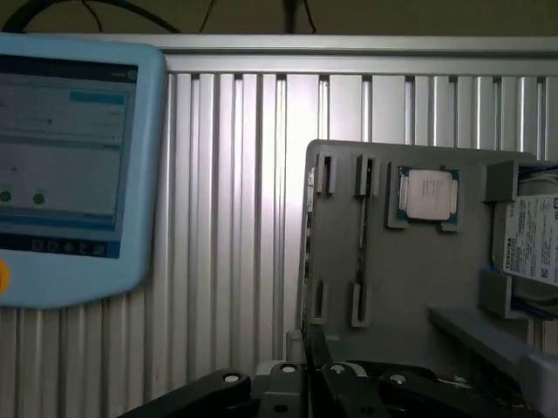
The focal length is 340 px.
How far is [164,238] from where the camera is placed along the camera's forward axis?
12.51 inches

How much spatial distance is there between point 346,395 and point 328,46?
30.4 centimetres

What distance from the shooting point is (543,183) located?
24.3 centimetres

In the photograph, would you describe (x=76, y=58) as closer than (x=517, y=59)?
Yes

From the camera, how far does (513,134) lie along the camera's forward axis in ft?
1.029

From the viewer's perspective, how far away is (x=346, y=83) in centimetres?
31.7

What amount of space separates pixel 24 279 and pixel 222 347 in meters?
0.175

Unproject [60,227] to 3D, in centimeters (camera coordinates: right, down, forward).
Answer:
(-18.2, 1.2, 28.4)

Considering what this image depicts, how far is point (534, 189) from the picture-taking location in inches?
9.89

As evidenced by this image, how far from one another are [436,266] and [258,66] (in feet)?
0.802

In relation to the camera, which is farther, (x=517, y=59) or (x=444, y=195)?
(x=517, y=59)

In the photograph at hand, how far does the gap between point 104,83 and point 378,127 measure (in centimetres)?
24.4

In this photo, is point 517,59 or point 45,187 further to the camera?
point 517,59

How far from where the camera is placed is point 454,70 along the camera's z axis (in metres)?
0.315

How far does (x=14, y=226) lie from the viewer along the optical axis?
28.4cm

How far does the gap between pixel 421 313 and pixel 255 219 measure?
0.562 feet

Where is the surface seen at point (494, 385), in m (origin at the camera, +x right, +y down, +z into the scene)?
(0.175, 0.139, 0.274)

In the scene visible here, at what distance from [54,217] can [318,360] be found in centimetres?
26.5

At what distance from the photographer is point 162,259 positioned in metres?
0.317

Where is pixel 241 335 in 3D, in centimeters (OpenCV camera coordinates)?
(-3.4, 11.3, 31.5)

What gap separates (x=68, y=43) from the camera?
0.288 meters
